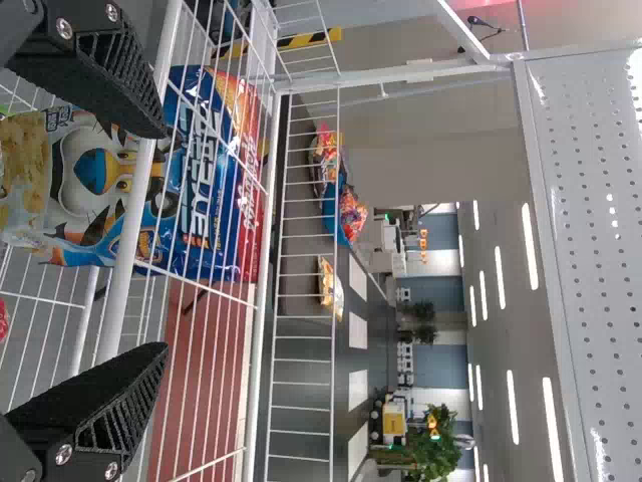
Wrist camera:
What's the camera depth reading for pixel column 76, row 26?
A) 0.049m
B) 0.103m
B
Of the two, pixel column 388, row 191 and pixel column 34, row 20, which is closest to the camera?
A) pixel column 34, row 20
B) pixel column 388, row 191
A
Is it the case that pixel column 34, row 50 is closer to the camera than pixel column 119, row 405?
A) No
B) Yes
B
Please estimate how far pixel column 119, row 405 lies from pixel column 409, row 130.
A) 5.898m
B) 3.230m
C) 1.769m
C
More than 3m between the camera and pixel column 409, row 130?
A) No
B) Yes
A
what depth is pixel column 604, row 163 at
A) 0.468m
B) 0.102m
C) 0.218m
A
Any idea how far pixel column 604, row 163 is from pixel column 34, row 50?
A) 1.140m
B) 0.550m
B
Tell me how far it is between pixel column 34, row 20 and pixel column 76, row 26. (in m)
0.013m.
